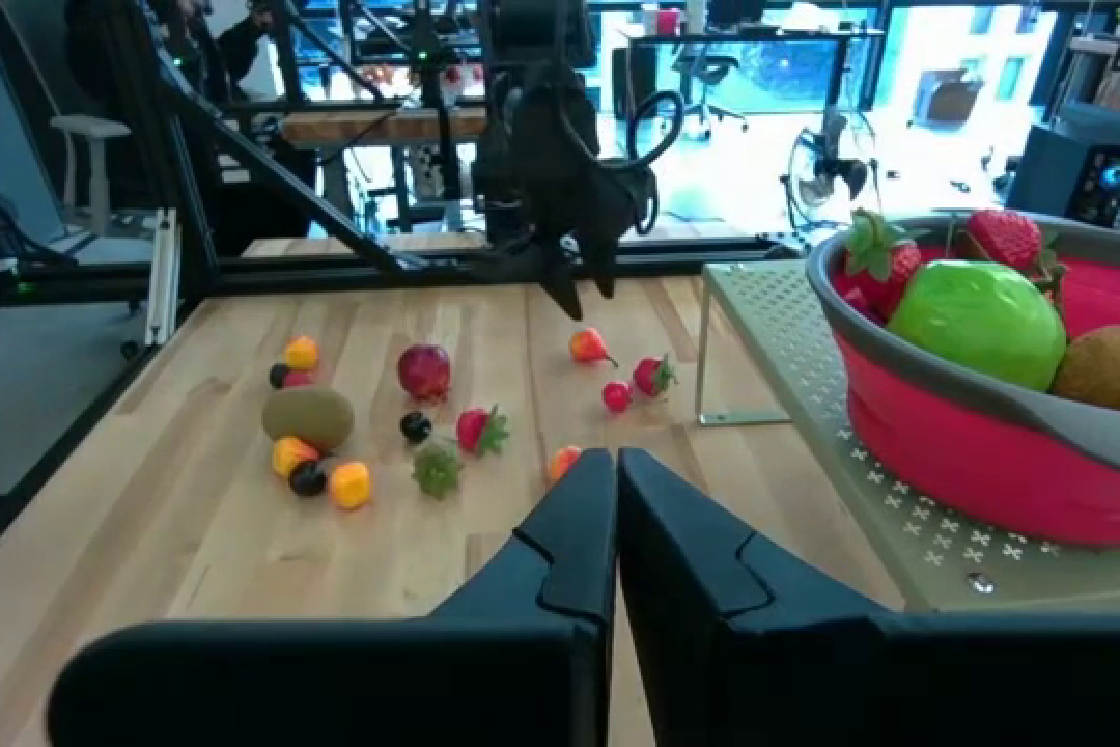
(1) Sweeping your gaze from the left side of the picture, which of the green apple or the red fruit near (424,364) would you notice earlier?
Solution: the red fruit
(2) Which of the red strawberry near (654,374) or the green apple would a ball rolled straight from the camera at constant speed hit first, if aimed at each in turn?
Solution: the green apple
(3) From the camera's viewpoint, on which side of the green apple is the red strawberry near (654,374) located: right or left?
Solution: left
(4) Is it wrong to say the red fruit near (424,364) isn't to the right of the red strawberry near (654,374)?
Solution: no
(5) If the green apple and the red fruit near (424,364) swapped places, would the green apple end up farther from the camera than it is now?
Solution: yes
